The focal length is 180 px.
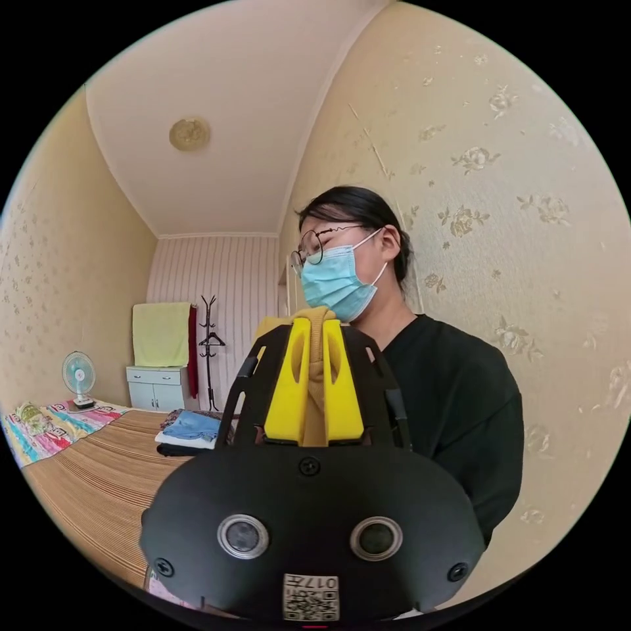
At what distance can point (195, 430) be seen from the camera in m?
0.791

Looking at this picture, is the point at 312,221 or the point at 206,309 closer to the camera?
the point at 312,221

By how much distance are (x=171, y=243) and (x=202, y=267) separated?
88.3cm

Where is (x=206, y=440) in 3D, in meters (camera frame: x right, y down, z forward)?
(-0.600, 0.637, 0.768)

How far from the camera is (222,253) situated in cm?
286.3

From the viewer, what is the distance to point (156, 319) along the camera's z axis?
2.068 meters

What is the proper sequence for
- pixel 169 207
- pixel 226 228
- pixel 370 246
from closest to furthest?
pixel 370 246, pixel 169 207, pixel 226 228

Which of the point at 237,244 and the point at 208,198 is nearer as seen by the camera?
the point at 208,198

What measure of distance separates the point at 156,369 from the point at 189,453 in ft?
6.398

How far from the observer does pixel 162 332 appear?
207.9 cm

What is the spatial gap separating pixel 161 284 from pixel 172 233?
3.243 feet

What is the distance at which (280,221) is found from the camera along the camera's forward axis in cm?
288.9

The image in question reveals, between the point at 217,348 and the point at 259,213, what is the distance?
7.294ft

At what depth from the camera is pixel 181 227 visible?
244.9 centimetres

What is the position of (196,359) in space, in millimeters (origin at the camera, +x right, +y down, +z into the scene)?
(-1832, 577, 2394)

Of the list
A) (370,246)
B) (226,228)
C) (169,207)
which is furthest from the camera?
(226,228)

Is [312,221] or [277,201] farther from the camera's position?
[277,201]

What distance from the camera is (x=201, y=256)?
2736 millimetres

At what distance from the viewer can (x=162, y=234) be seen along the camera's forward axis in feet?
8.019

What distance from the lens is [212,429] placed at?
2.778ft

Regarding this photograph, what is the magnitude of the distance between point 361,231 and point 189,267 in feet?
11.071

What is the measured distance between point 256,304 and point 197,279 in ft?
3.650

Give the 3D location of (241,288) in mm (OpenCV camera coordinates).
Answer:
(-1268, -543, 2877)
